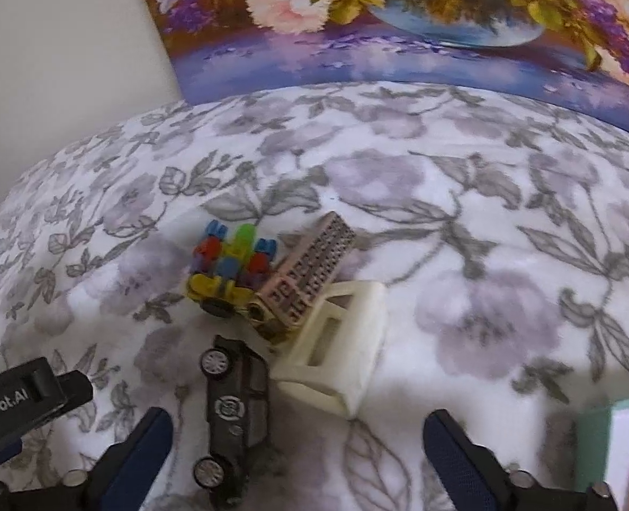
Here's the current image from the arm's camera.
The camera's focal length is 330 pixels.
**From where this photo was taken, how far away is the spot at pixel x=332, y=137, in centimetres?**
23.8

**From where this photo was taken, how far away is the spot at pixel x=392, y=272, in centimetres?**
16.0

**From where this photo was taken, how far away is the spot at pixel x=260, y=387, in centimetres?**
11.9

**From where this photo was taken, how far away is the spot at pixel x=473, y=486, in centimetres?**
6.2

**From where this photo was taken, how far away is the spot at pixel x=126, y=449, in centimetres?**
6.6

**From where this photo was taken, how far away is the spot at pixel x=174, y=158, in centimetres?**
27.7

